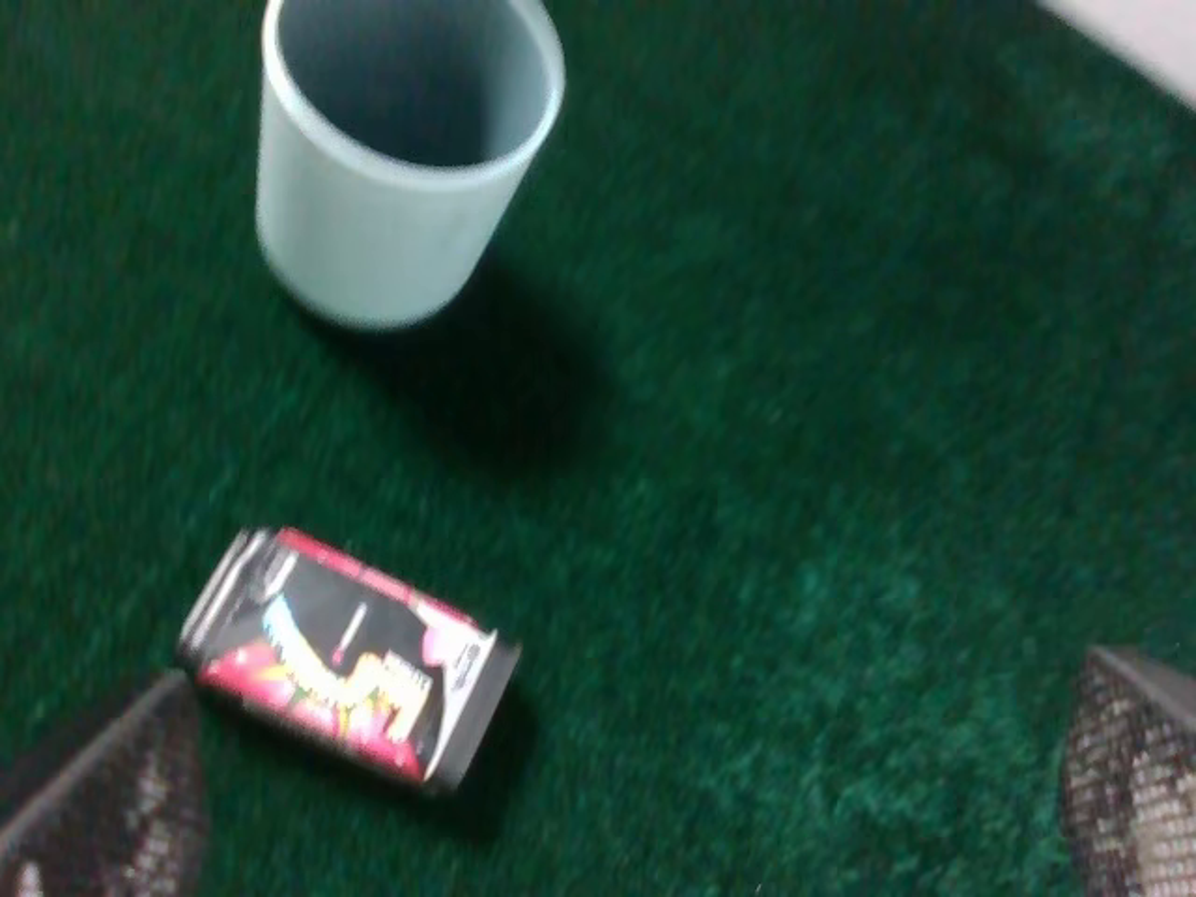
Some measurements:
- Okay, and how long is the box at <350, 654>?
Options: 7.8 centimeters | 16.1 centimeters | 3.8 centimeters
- 7.8 centimeters
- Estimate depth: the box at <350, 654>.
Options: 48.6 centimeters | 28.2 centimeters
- 28.2 centimeters
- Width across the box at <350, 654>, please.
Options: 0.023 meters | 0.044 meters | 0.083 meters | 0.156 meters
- 0.044 meters
